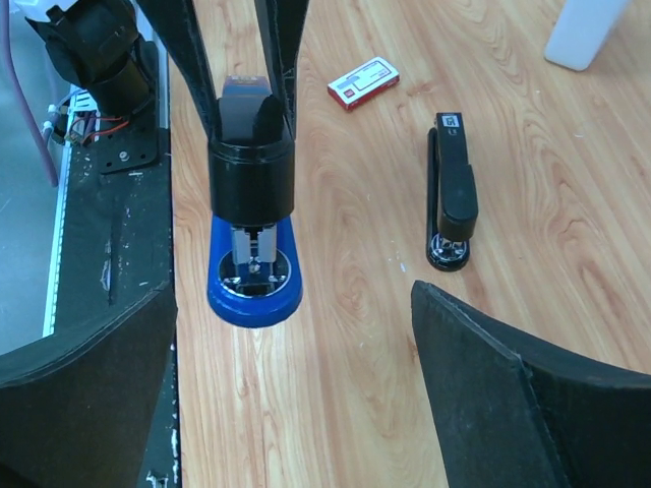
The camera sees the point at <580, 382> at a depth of 2.6 inches.
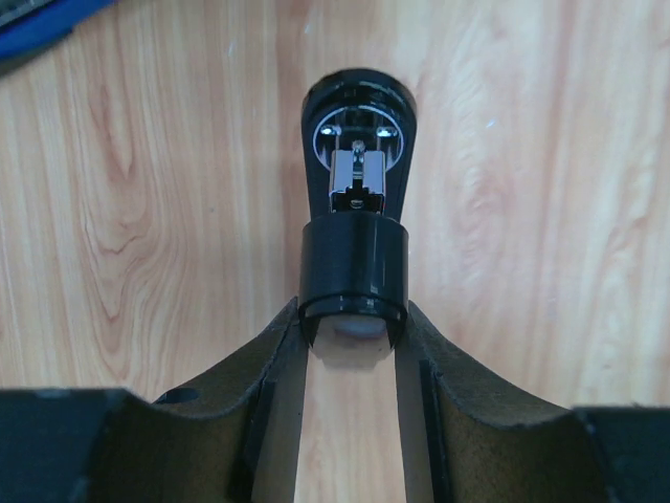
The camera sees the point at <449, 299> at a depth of 10.1 inches.
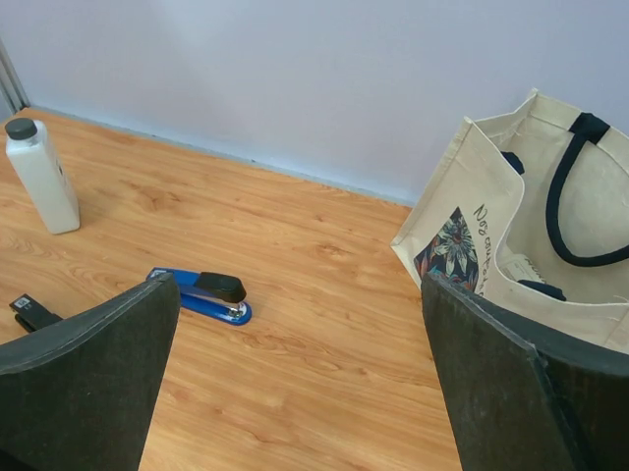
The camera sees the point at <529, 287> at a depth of 13.7 inches.
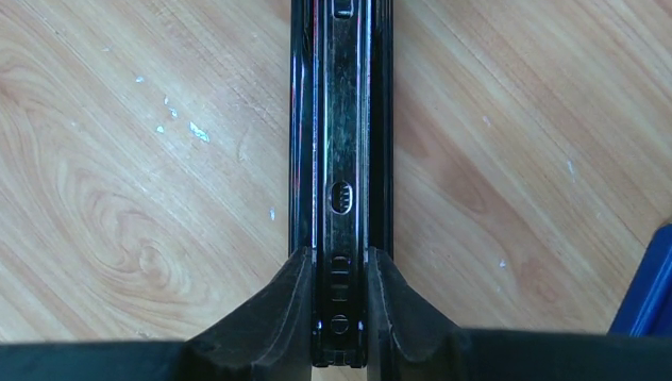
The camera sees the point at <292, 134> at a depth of 5.4 inches.
